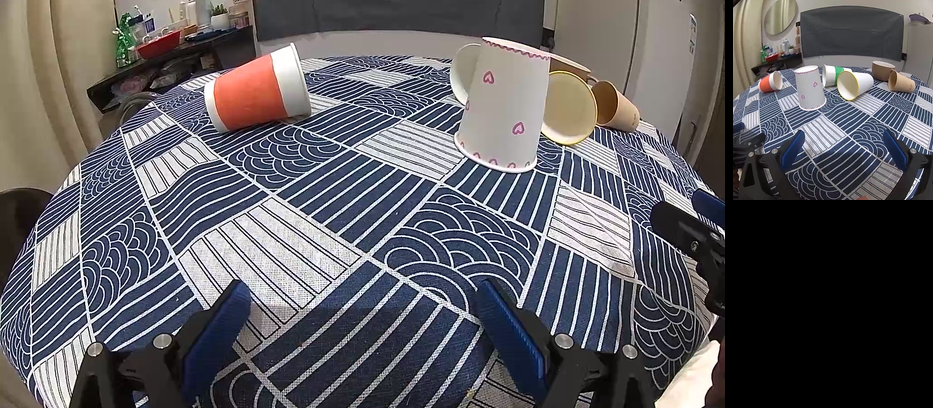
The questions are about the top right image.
How do the brown cup at (882, 70) and the yellow-rimmed white cup at (854, 85) compare, which is closer to the camera? The yellow-rimmed white cup is nearer.
I'd like the distance from the camera to the surface at (864, 163). I'd estimate 4.5 in.
Distance from the green-banded cup at (834, 75) to the yellow-rimmed white cup at (854, 85)? approx 3.3 in
Is the surface at (897, 114) more remote from the camera than the orange-banded cup at (770, 82)? Write 1 for yes and 0 for no. 0
What's the 3D distance the tan kraft cup at (900, 82) to the surface at (897, 114)? Close to 4.8 in.
